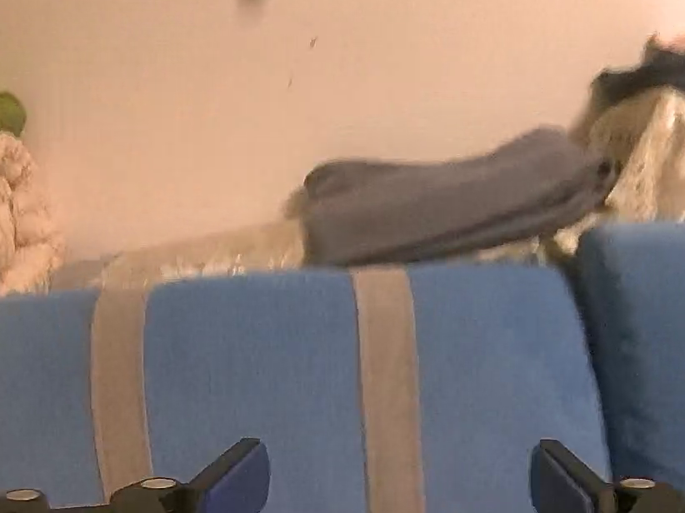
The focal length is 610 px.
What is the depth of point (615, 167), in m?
0.593
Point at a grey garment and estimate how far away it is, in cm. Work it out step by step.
Position in the image: (367, 212)
Edges: (305, 223), (612, 172)
Size in the image = sqrt((612 - 305)^2 + (223 - 172)^2) = 311 px
Real size: about 31.4 cm
Distance from the camera = focal length * real size / size in the image = 610 * 31.4 / 311 = 61.6 cm
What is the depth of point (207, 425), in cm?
43.1
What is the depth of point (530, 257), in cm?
58.0
